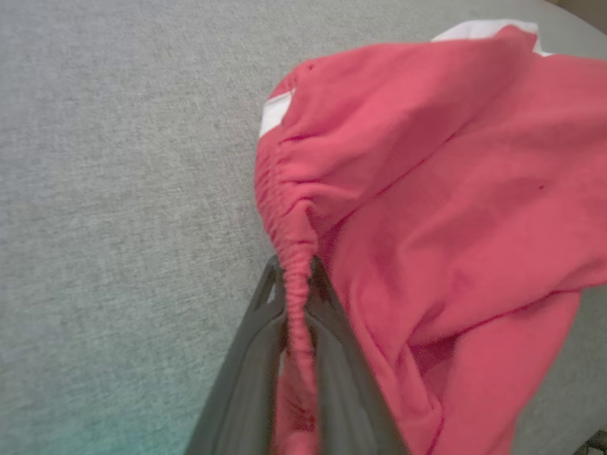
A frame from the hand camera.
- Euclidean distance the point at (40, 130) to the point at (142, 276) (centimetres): 7.4
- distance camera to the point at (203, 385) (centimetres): 9.3
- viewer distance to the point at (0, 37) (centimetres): 13.5
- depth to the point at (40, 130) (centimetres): 11.5
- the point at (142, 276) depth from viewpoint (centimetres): 10.0
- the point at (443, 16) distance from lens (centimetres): 26.2
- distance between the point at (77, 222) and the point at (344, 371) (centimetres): 10.0
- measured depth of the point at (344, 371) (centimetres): 6.3
